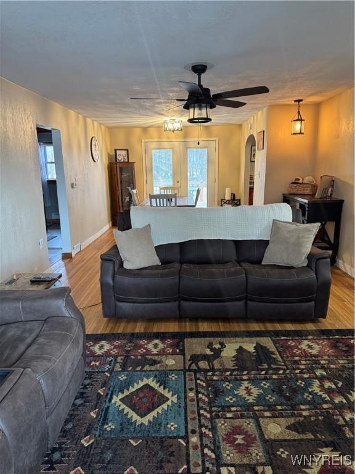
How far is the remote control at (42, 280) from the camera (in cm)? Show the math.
Edge pixels: (30, 279), (55, 279)
Real size across the view ≈ 22.0 cm
Size in pixels = 55 − 30 = 25 px
Focal length ≈ 310 px
Depth = focal length × real size / size in pixels = 310 × 22.0 / 25 = 272.8 cm
